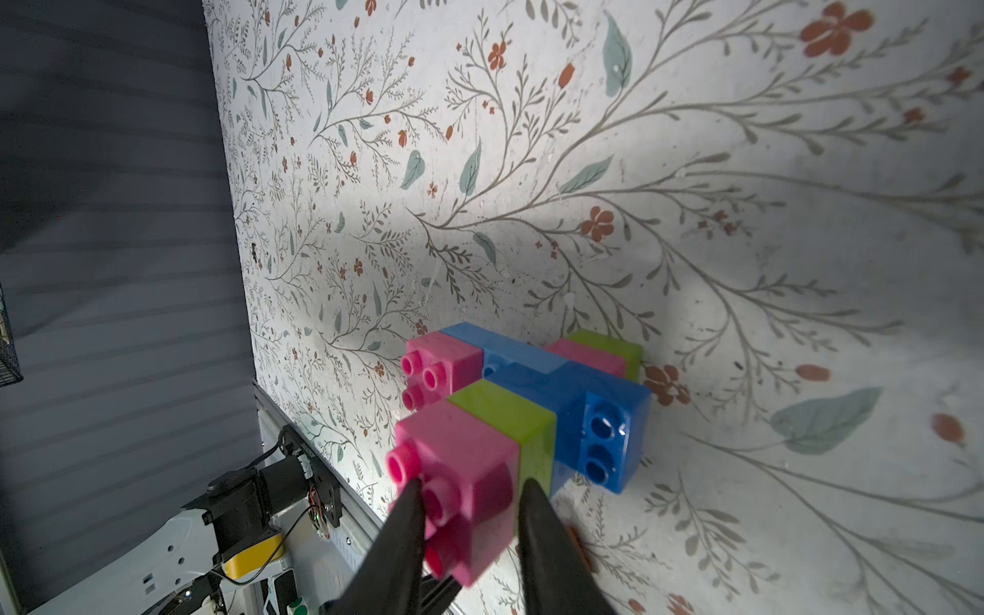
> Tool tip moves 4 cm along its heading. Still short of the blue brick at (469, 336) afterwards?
Yes.
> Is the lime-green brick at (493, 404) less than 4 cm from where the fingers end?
Yes.
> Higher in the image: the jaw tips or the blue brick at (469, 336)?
The blue brick at (469, 336).
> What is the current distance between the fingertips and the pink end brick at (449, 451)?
0.017 m.
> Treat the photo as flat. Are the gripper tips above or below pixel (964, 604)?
Above.
